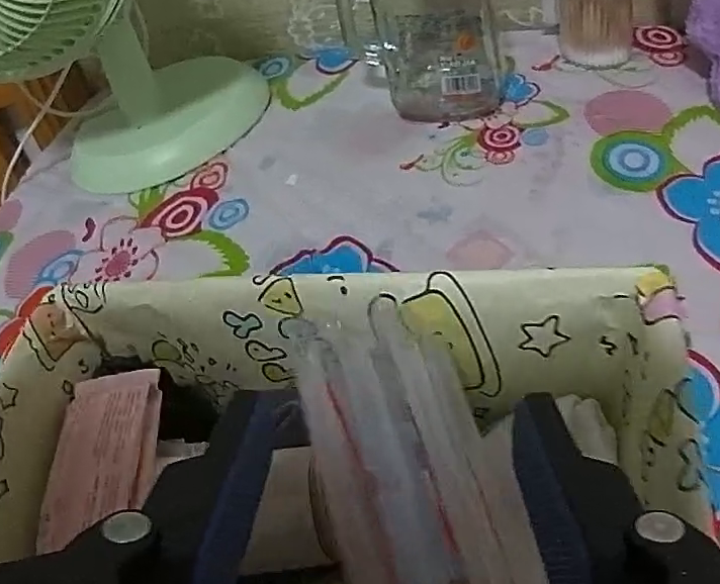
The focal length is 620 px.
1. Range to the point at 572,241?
Somewhere near 29.3 centimetres.
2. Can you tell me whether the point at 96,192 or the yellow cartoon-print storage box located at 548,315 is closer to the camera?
The yellow cartoon-print storage box located at 548,315 is in front.
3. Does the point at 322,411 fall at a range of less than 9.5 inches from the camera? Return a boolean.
True
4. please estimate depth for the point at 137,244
Its depth is about 36.9 centimetres.
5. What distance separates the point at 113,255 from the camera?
Maybe 37.2 centimetres.
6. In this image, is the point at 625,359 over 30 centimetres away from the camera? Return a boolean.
False
